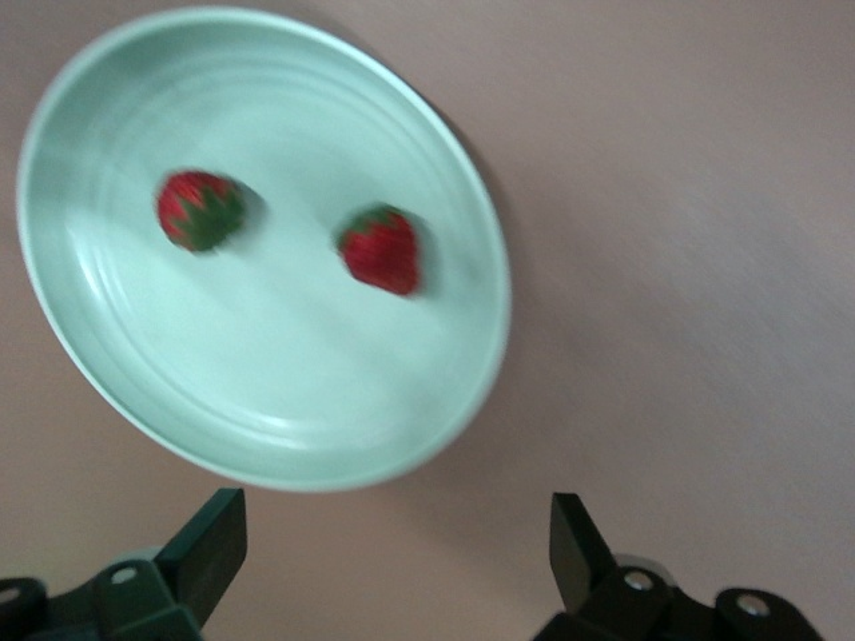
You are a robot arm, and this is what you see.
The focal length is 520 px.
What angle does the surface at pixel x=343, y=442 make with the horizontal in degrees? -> 43
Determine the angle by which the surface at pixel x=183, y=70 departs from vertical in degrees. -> 54
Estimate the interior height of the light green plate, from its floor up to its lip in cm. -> 2.5
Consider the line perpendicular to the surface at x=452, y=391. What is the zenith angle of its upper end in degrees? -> 47
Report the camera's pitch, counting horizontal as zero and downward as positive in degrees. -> 64
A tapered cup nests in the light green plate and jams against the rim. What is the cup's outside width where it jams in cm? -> 19.2
